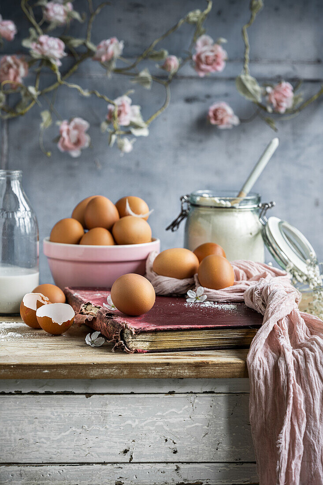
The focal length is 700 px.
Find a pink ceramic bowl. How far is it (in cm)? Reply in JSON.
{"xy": [95, 262], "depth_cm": 92.4}
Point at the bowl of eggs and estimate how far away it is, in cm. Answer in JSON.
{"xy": [100, 242], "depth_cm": 92.2}
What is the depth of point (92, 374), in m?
0.717
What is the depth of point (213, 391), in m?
0.729
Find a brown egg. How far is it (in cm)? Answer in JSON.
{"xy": [176, 263], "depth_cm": 90.1}
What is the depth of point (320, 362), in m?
0.715
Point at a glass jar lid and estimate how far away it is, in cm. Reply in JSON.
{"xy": [288, 246], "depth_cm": 101.5}
